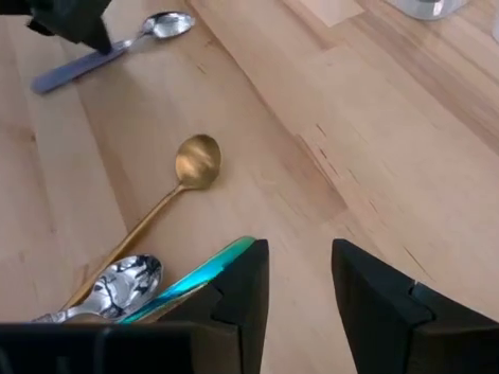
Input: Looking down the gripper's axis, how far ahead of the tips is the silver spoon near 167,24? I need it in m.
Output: 0.273 meters
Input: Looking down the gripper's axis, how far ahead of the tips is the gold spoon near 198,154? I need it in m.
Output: 0.140 meters
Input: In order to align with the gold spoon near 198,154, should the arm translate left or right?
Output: left
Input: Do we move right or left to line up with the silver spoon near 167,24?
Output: left
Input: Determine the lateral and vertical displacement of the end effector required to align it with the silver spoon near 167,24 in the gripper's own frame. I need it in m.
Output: left: 0.114 meters; up: 0.092 meters
